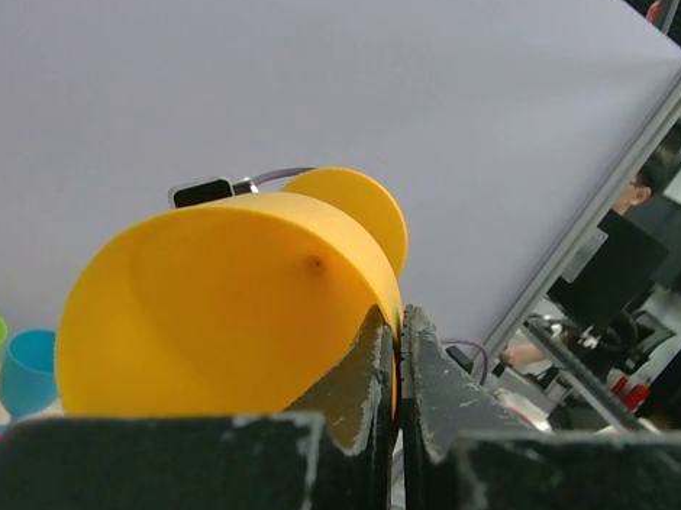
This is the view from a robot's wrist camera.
<question>what depth is the spot at pixel (380, 120) at
Use centimeters.</question>
<answer>Maybe 84.0 cm.</answer>
<question>what is distance of the spot at pixel (367, 410) to the camera
Use centimeters.</question>
<answer>The camera is 8.1 cm from the spot at pixel (367, 410).</answer>
<question>Give the depth of the spot at pixel (444, 170) relative to the camera. Use centimeters.</question>
<answer>About 87.5 cm from the camera.</answer>
<question>Which is farther from the spot the photo was taken from, the spot at pixel (597, 245) or the spot at pixel (674, 86)?</question>
<answer>The spot at pixel (597, 245) is further.</answer>
